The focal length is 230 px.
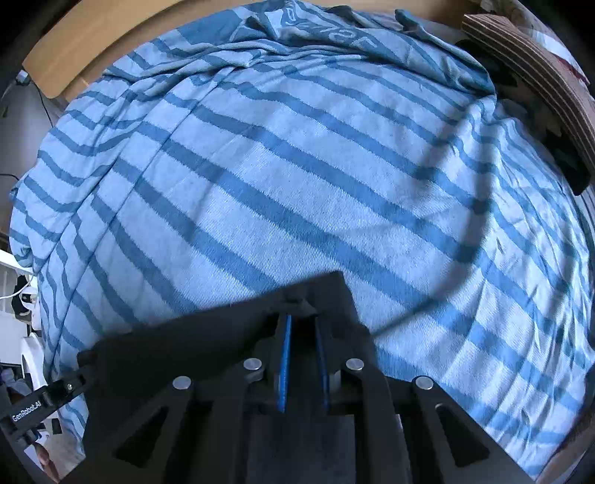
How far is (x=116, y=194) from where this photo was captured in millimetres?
141

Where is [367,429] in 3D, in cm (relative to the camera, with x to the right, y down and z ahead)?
(1.9, 4.7, 4.7)

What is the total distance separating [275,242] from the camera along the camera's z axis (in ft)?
0.403

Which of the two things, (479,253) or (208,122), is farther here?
(208,122)

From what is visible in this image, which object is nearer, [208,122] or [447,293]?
[447,293]

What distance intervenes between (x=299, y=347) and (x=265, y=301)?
3.0cm

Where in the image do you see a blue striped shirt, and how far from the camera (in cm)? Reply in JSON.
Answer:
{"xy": [298, 179], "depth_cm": 13.2}

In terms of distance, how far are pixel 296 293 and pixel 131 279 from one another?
112 millimetres

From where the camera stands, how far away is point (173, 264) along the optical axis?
0.123 metres

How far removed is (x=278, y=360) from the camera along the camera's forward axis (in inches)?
3.12

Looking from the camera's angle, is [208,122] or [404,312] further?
[208,122]

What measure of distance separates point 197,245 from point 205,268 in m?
0.015

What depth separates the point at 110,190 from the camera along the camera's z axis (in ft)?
0.450

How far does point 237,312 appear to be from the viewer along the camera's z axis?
11.6 centimetres

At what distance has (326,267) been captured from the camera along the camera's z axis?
0.388 ft

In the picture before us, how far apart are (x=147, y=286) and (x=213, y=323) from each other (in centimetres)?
5.3

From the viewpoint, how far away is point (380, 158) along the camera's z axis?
0.438ft

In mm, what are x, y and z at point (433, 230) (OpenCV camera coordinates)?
(81, -15, 120)
